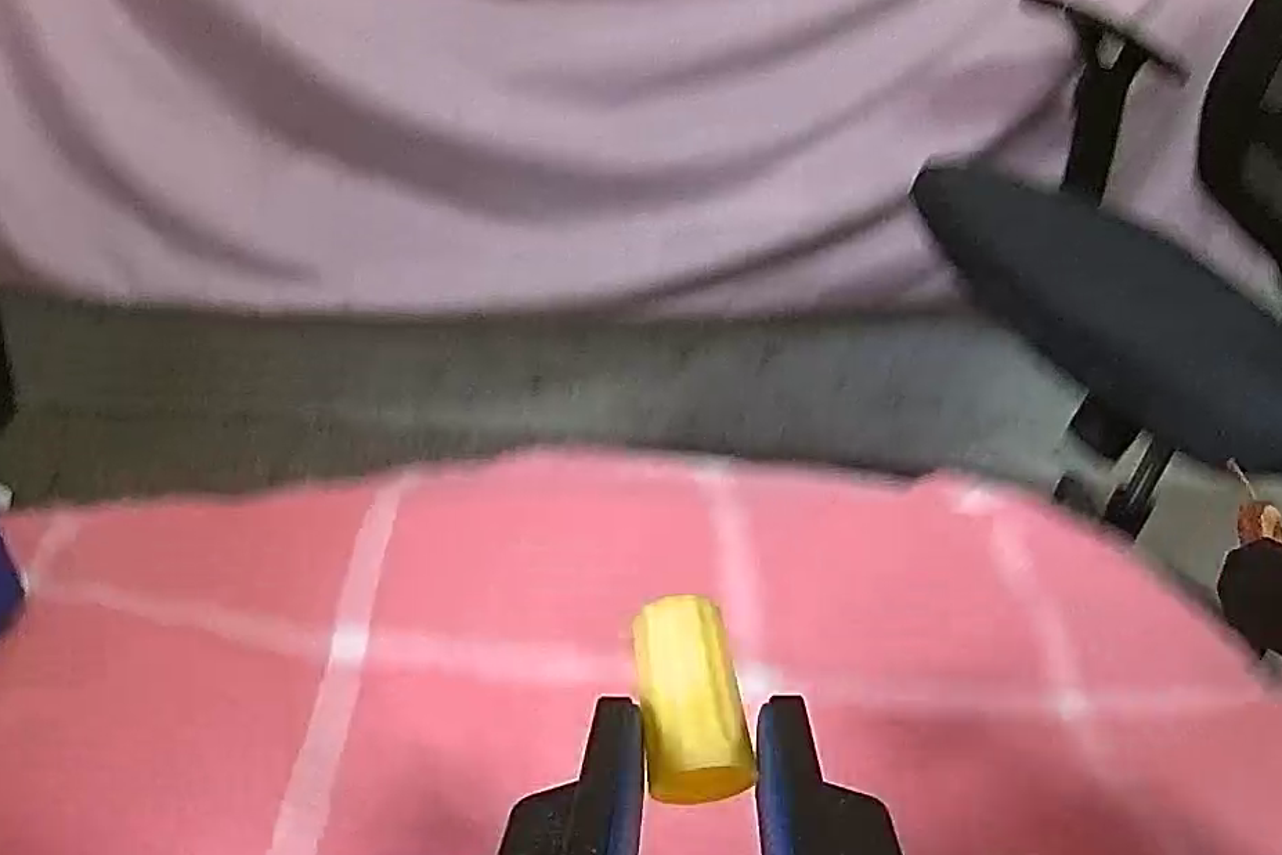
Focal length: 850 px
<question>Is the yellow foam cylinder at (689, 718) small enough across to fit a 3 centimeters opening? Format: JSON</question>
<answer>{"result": true}</answer>
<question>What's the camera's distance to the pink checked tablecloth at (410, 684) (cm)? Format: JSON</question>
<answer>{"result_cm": 19.5}</answer>
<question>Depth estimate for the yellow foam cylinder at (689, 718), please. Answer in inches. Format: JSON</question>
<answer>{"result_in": 4.5}</answer>
